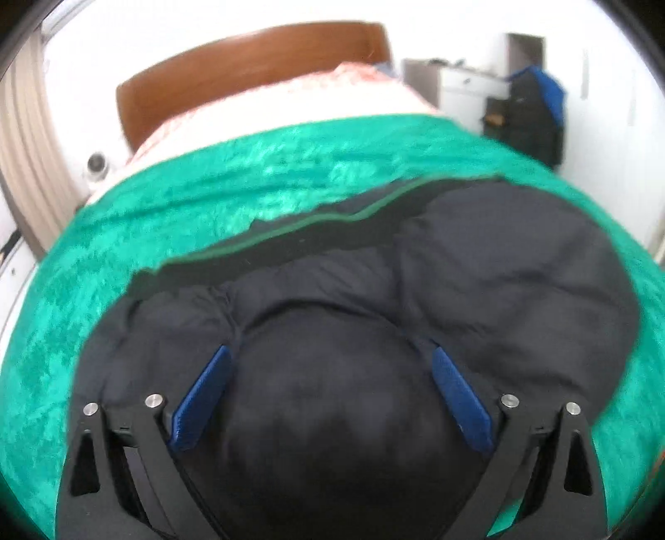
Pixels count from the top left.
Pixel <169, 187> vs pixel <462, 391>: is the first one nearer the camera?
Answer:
no
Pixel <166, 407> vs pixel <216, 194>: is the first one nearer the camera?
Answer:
yes
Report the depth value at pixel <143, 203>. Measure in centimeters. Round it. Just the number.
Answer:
49
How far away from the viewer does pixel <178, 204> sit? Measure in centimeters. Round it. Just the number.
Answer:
46
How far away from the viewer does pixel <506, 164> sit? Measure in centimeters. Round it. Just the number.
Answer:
47
